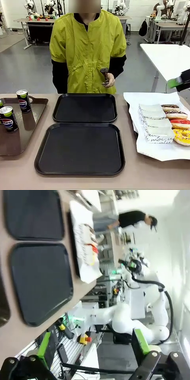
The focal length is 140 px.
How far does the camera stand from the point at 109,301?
275.3 cm

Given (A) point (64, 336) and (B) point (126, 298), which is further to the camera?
(B) point (126, 298)

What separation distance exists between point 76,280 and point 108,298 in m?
1.98

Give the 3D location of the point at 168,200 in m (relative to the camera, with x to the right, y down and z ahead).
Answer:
(1.990, -2.326, 3.038)

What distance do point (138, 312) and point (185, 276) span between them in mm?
1624

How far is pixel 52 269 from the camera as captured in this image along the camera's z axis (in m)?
0.54

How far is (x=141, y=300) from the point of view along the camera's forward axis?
258.3cm

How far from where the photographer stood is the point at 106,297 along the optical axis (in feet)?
8.80

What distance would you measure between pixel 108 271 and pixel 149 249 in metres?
2.47

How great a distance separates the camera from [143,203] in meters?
3.40

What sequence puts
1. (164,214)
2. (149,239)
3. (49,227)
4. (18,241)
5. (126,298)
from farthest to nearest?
1. (149,239)
2. (164,214)
3. (126,298)
4. (49,227)
5. (18,241)

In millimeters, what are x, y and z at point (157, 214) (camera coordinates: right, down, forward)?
(1848, -2073, 3589)

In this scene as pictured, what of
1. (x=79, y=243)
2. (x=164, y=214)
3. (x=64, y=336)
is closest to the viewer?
(x=79, y=243)

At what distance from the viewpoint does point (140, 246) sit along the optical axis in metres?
4.55

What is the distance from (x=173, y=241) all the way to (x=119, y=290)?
7.753ft

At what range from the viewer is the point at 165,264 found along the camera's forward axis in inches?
171.01

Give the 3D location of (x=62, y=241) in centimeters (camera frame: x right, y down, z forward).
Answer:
(-14.6, -20.1, 62.9)

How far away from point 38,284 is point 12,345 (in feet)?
0.71

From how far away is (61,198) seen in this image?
0.62 metres

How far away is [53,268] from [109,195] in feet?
10.99

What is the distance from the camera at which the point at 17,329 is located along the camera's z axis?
34.8 centimetres

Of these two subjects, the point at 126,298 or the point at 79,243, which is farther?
the point at 126,298
